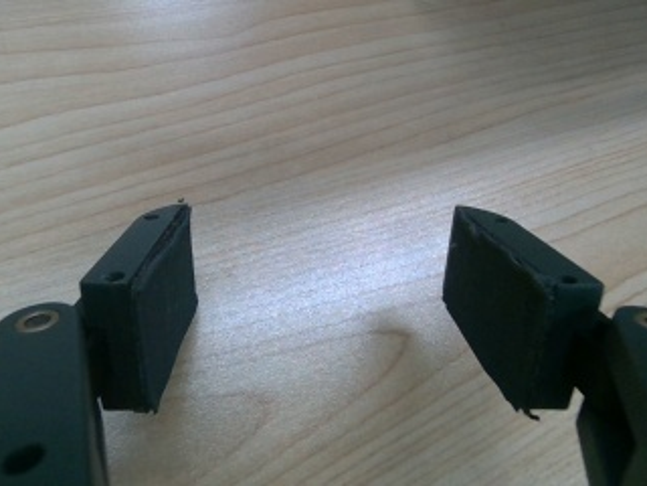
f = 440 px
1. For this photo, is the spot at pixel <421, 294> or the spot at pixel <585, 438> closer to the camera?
the spot at pixel <585, 438>
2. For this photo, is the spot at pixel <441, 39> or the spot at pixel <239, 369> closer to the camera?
the spot at pixel <239, 369>
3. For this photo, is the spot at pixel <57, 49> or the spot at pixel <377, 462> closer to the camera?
the spot at pixel <377, 462>
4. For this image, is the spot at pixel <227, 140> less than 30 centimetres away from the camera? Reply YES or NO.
YES
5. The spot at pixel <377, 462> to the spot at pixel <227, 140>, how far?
roughly 9.8 centimetres
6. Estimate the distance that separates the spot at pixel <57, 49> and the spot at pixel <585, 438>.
roughly 17.2 centimetres
